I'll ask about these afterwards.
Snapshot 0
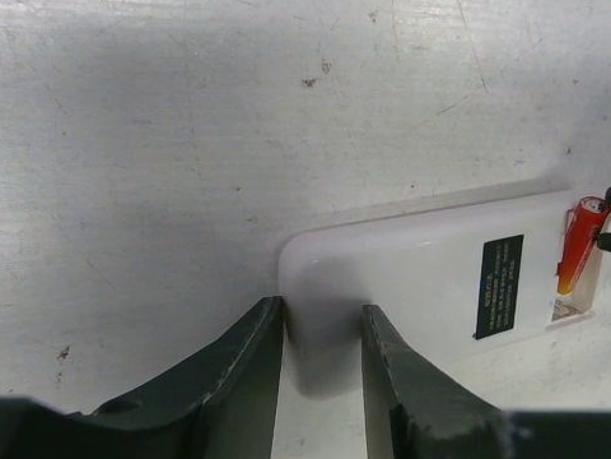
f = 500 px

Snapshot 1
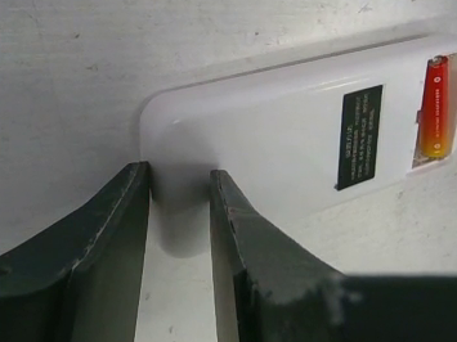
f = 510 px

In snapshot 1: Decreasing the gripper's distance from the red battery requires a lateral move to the right.
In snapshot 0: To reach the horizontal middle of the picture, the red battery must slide left.
